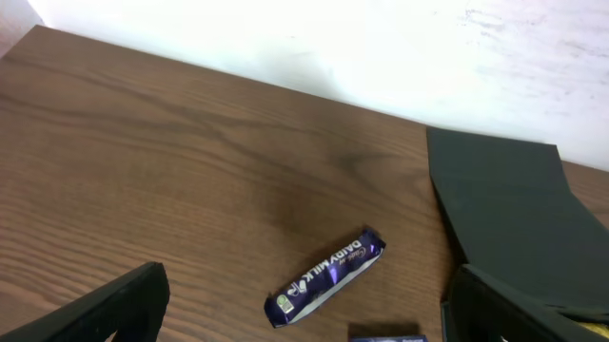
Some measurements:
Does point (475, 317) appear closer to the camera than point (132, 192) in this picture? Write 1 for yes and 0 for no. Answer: 1
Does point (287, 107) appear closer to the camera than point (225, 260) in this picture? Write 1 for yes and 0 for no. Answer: 0
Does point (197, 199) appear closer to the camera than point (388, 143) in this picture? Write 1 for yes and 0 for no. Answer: 1
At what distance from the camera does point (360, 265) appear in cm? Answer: Approximately 33.7 centimeters
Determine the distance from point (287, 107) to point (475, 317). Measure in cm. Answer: Approximately 39.7 centimeters
